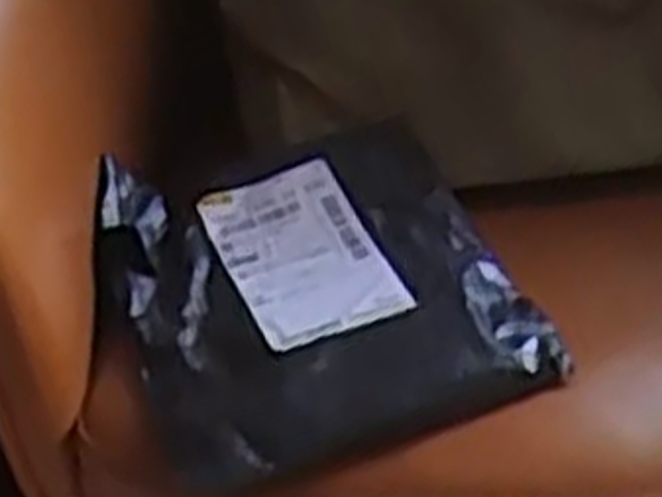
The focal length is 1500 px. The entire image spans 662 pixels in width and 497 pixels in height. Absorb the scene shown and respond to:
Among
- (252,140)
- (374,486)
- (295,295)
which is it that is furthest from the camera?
(252,140)

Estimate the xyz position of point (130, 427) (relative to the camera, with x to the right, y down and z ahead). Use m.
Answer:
(-0.093, 0.083, 0.700)

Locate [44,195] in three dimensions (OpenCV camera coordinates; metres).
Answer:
(-0.139, -0.026, 0.737)

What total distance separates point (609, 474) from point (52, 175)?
0.310 m

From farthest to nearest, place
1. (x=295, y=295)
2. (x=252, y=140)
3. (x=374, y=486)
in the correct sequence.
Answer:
(x=252, y=140)
(x=295, y=295)
(x=374, y=486)

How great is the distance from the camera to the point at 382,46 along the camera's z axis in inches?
34.13

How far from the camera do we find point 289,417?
684mm

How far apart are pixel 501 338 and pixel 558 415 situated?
1.82 inches

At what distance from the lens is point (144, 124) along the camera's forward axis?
812 mm

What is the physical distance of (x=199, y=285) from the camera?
0.758m

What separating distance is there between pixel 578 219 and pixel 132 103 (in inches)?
9.90

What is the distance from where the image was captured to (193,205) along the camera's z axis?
788mm

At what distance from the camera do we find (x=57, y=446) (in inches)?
28.17

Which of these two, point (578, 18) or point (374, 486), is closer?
point (374, 486)

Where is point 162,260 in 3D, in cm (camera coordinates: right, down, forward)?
(-8.6, 0.6, 77.0)

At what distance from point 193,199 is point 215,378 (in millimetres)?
125

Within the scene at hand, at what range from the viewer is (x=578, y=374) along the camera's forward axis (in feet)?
2.323

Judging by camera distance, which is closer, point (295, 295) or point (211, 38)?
point (295, 295)

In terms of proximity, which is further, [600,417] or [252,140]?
[252,140]

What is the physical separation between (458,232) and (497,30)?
168 millimetres

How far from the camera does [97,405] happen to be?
0.708 metres

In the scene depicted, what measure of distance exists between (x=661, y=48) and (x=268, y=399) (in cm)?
33.1

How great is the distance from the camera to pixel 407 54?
86.8 centimetres
